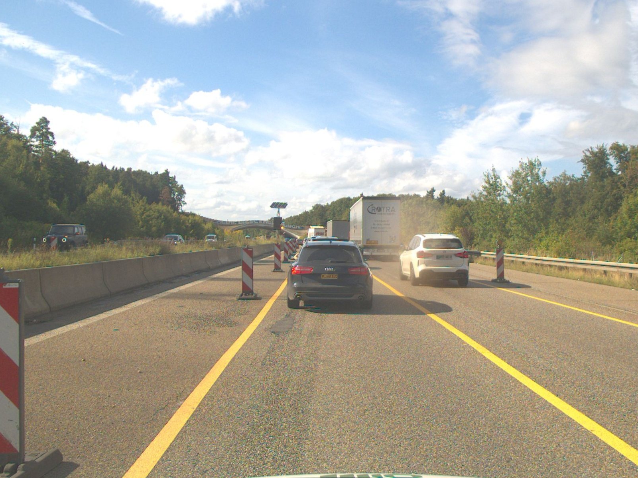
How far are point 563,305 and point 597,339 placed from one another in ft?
16.9

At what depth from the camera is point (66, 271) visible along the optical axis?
1402cm

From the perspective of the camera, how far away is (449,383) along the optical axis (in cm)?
686

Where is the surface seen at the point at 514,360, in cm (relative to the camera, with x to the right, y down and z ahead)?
(248, 147, 810)

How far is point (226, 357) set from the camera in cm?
831

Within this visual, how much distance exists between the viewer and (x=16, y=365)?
4.06m

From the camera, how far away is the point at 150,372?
7.29 meters

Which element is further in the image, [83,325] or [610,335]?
[83,325]

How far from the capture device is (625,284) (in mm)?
21108

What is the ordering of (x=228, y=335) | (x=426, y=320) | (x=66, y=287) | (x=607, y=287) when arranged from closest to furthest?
(x=228, y=335)
(x=426, y=320)
(x=66, y=287)
(x=607, y=287)

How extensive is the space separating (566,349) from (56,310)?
31.4 feet

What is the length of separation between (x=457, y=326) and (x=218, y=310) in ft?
16.6

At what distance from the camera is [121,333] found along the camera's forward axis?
10.2 m

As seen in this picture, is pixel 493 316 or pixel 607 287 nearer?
pixel 493 316

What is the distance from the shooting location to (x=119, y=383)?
6.80 m

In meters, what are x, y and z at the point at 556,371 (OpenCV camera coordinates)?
(2.75, 1.47, 7.42)

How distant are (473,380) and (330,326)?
14.8 ft

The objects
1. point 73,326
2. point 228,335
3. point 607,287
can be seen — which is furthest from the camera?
point 607,287

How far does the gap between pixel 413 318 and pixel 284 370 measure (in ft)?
16.9

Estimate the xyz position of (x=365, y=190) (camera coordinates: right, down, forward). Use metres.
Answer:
(3.07, -3.02, 42.09)

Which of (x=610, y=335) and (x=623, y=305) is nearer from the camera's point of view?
(x=610, y=335)

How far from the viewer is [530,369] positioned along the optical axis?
7554mm

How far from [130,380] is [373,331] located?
467 centimetres
